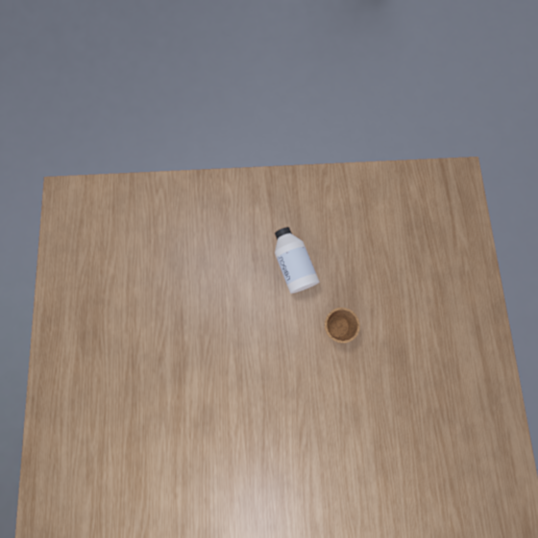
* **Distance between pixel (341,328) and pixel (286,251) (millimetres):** 173
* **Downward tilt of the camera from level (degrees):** 78
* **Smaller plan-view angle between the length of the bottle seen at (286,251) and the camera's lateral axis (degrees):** 69
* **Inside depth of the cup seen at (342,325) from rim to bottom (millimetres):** 42
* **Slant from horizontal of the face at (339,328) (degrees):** 0
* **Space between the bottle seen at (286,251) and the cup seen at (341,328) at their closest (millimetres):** 55
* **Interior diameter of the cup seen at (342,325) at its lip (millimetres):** 53
